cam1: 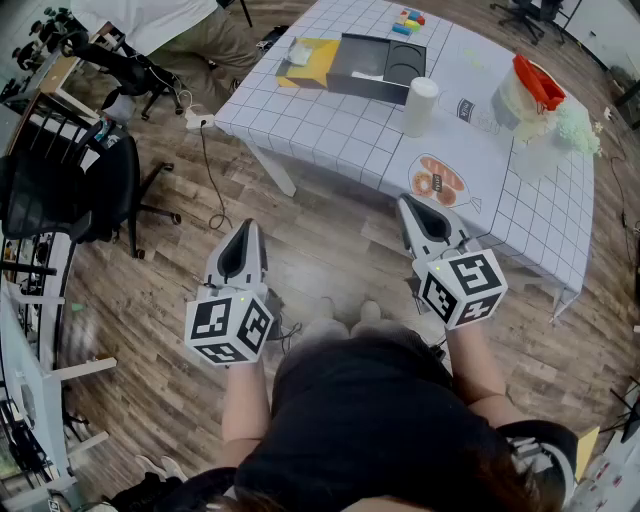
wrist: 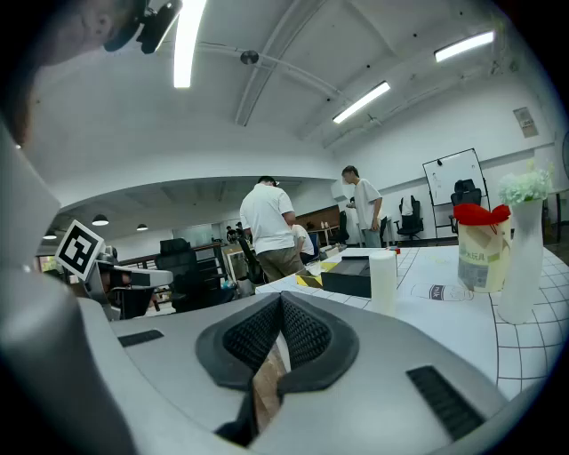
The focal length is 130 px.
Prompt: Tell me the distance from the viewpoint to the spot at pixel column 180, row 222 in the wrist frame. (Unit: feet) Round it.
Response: 13 ft.

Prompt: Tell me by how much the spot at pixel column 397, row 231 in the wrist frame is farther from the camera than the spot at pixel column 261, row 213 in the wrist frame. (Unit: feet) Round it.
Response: 5 ft.

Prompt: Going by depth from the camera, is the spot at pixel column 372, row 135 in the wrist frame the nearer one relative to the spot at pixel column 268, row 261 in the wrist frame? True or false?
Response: False.

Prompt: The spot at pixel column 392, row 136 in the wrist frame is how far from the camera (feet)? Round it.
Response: 8 ft.

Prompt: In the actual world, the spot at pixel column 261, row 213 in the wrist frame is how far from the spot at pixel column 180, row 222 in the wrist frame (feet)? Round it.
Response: 15 ft.

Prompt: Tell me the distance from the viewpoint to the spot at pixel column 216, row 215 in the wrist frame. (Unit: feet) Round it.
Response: 15 ft.

